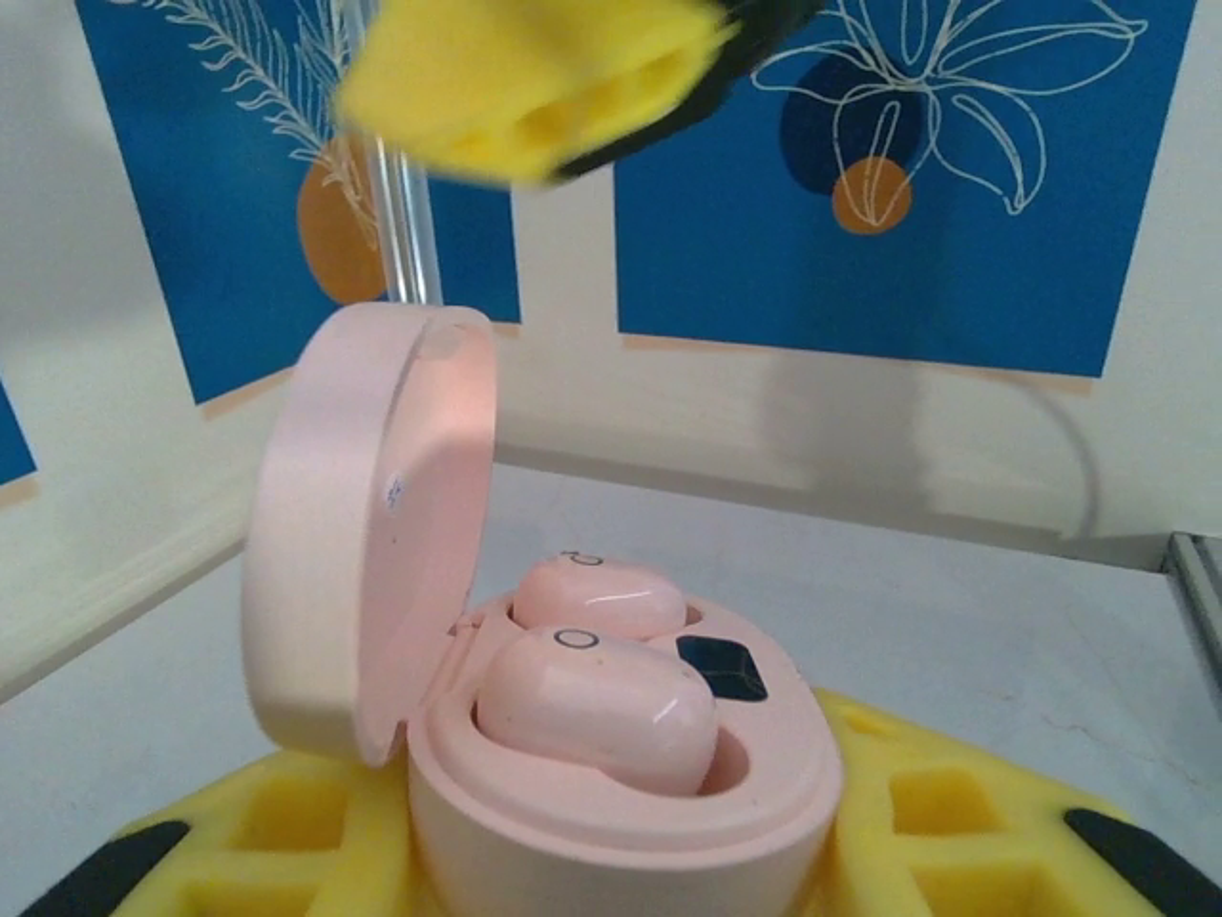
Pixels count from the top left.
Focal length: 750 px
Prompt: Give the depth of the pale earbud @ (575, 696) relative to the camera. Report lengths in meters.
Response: 0.060

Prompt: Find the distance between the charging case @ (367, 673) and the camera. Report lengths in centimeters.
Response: 5.8

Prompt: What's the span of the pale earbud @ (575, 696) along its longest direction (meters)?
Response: 0.020

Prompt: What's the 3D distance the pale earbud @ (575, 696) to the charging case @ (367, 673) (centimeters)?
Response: 1.6

